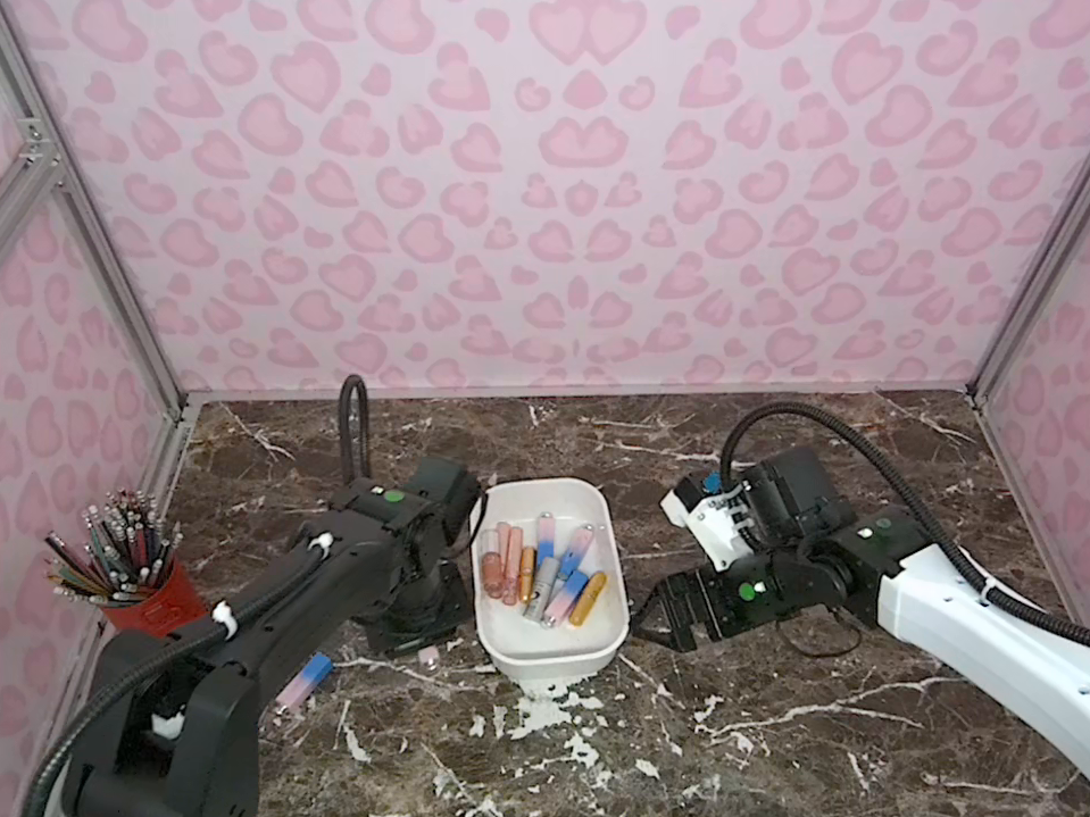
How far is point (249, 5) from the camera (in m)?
0.873
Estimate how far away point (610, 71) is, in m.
0.933
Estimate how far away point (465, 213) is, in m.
1.064
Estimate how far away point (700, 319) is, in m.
1.189
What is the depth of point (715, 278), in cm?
113.7
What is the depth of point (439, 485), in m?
0.737
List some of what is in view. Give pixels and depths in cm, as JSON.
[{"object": "bundle of coloured pencils", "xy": [127, 548], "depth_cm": 88.6}]
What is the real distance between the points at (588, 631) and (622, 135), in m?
0.577
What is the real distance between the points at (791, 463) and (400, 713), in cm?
51.3
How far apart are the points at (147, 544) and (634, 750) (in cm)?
55.7
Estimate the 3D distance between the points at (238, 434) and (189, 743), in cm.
79.4
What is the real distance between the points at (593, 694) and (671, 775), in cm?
11.9
